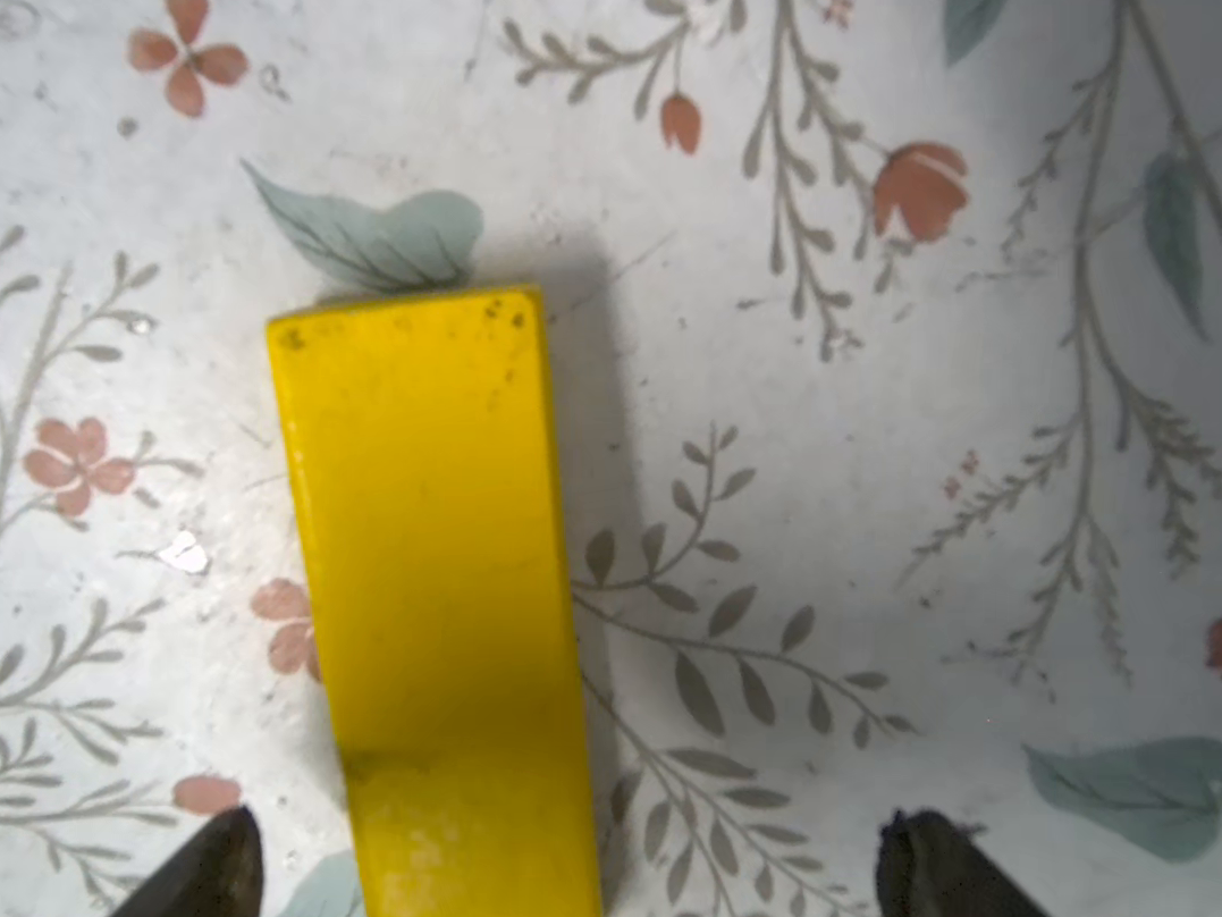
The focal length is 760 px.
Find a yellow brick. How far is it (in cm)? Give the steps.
Pixel: (412, 387)
Edges: (326, 684), (575, 658)
Size in the image = sqrt((575 - 326)**2 + (684 - 658)**2) = 250 px
Real size ~ 2.9 cm
Depth = focal length * real size / size in the image = 760 * 2.9 / 250 = 8.8 cm
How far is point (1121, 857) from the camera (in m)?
0.113
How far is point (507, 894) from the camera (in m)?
0.094
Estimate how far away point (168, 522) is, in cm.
9.8
